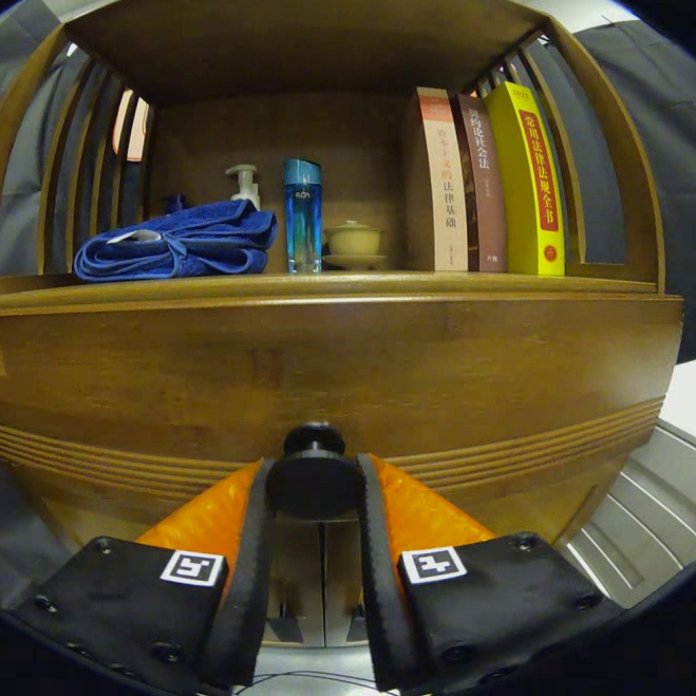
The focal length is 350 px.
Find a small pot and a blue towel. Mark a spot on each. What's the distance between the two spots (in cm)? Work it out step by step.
Small pot: at (352, 240), depth ≈ 44.6 cm
Blue towel: at (206, 240), depth ≈ 27.1 cm
Difference in the image plane ≈ 15.1 cm
Depth difference = 44.6 − 27.1 = 17.5 cm
Straight-line distance = √(difference in the image plane² + depth difference²) = √(15.1² + 17.5²) = 23.1 cm
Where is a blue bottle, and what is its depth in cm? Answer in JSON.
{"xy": [300, 171], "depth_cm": 44.3}
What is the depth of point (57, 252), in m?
0.299
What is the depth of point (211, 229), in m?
0.293
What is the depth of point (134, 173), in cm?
45.4
